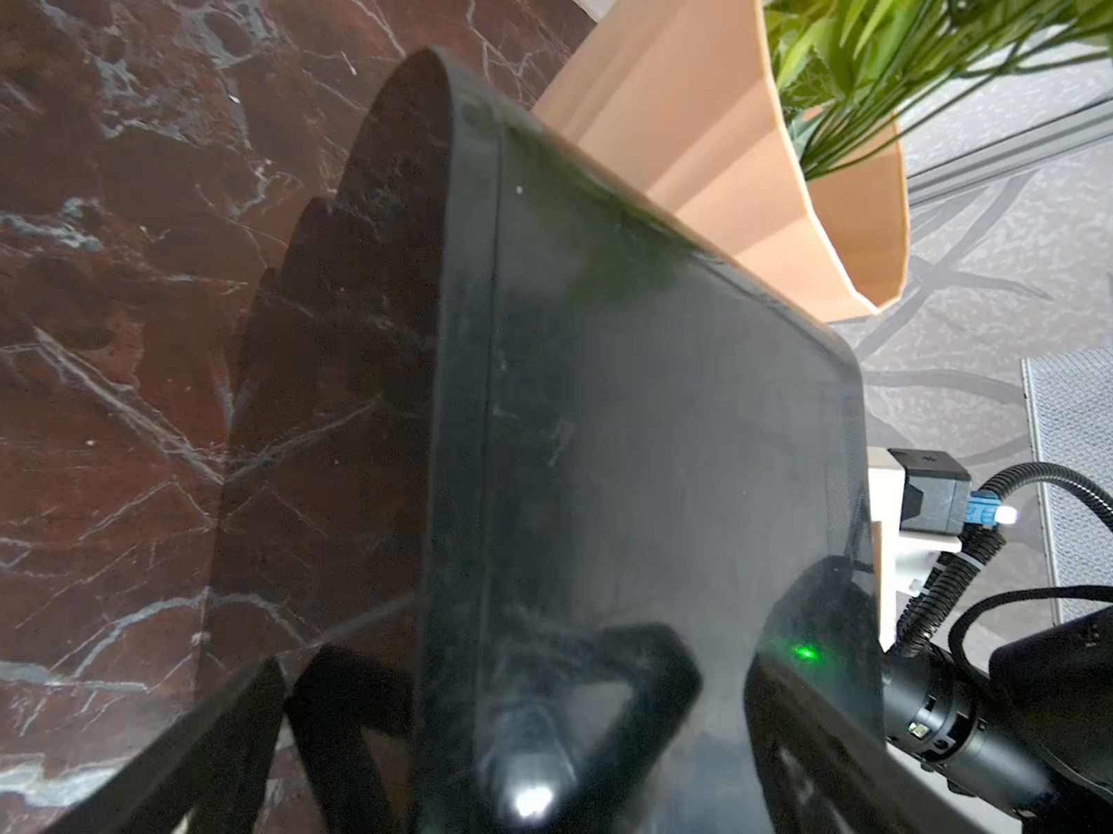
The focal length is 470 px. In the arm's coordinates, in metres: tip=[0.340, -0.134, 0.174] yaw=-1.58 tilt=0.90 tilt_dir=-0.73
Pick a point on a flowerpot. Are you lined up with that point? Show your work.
Flowerpot: at (661, 96)
Spot straight below the gripper: (287, 576)
Error right in the picture ≈ 0.087 m
Error up in the picture ≈ 0.184 m
Picture right, in the arm's axes = (cos(yaw), sin(yaw)) = (cos(-1.58), sin(-1.58)) = (-0.009, -1.000)
Picture up, in the arm's axes = (-sin(yaw), cos(yaw)) = (1.000, -0.009)
Move = error right × picture right + error up × picture up = 0.087 × (-0.009, -1.000) + 0.184 × (1.000, -0.009) = (0.183, -0.089) m
New position = tip + move = (0.340, -0.134) + (0.183, -0.089) = (0.523, -0.223) m
Distance to move = √(0.183² + (-0.089)²) = 0.203 m
Lined up (within 0.02 m)? 0.203 ≥ 0.02, so no
